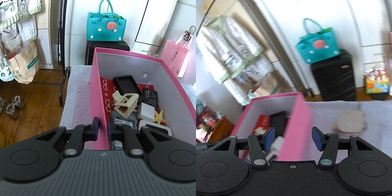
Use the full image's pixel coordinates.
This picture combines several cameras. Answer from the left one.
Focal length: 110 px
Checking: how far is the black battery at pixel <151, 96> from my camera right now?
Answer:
30.5 cm.
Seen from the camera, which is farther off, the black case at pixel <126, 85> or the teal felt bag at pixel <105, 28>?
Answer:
The teal felt bag.
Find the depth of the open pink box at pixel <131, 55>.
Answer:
27.3 cm.
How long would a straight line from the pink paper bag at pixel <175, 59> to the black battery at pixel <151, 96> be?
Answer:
82.4 cm.
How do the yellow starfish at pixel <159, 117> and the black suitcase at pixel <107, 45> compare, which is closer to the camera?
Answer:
The yellow starfish.
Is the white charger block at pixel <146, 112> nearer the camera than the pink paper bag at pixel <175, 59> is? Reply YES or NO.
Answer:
YES.
